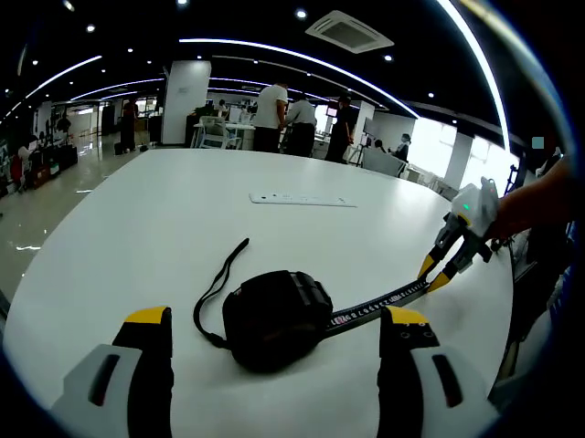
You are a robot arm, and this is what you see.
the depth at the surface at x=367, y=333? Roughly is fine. It's 18 centimeters away.
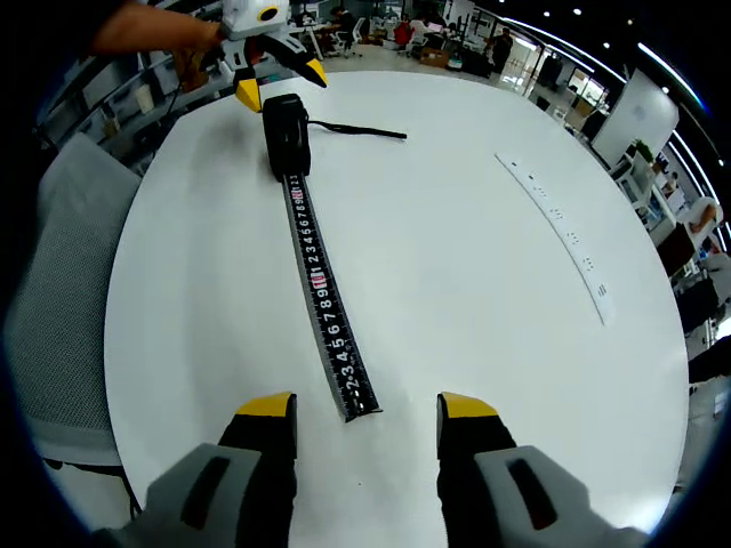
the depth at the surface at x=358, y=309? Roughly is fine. It's 18 centimeters away.
